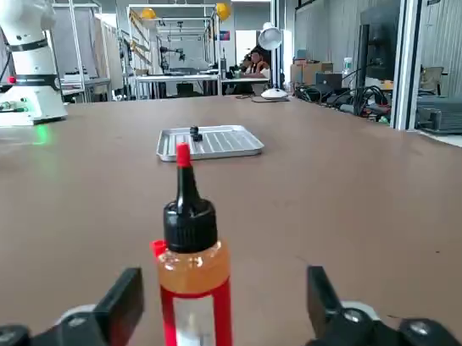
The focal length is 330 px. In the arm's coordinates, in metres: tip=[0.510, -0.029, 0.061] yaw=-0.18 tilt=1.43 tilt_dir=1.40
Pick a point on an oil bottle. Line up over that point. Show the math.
Oil bottle: pixel (192, 278)
Where the gripper would land: (227, 271)
Gap right in the picture: about -0.012 m
Gap up in the picture: about -0.022 m
Picture right, in the arm's axes = (cos(yaw), sin(yaw)) = (cos(-0.18), sin(-0.18)) = (0.984, -0.179)
Picture up, in the arm's axes = (-sin(yaw), cos(yaw)) = (0.179, 0.984)
Move = gap right * picture right + gap up * picture up = -0.012 * (0.984, -0.179) + (-0.022) * (0.179, 0.984) = (-0.016, -0.019) m
Goal = tip + move = (0.510, -0.029) + (-0.016, -0.019) = (0.494, -0.048) m
Distance to move = sqrt((-0.016)^2 + (-0.019)^2) = 0.025 m
Lined up to begin with (within 0.02 m)? 0.025 >= 0.02, so no
